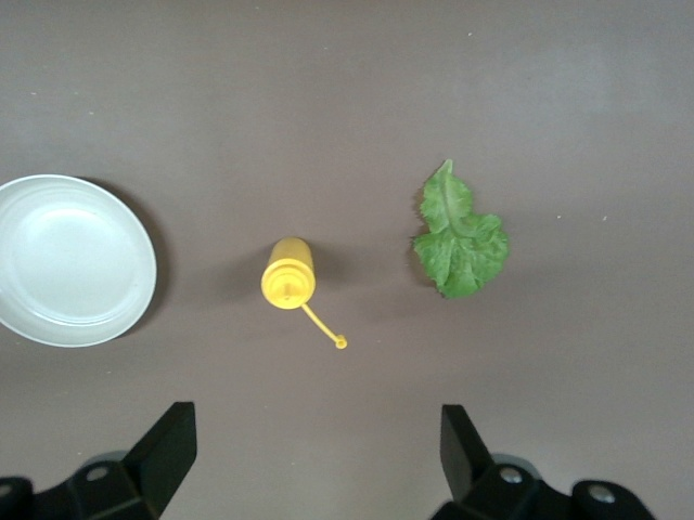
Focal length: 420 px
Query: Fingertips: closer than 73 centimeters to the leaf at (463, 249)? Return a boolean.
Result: True
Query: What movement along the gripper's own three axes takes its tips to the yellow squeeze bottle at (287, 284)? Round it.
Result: 4 centimeters to the left, 2 centimeters up, 21 centimeters forward.
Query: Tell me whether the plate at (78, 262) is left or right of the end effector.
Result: Left.
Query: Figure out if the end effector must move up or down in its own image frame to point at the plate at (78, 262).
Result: Up.
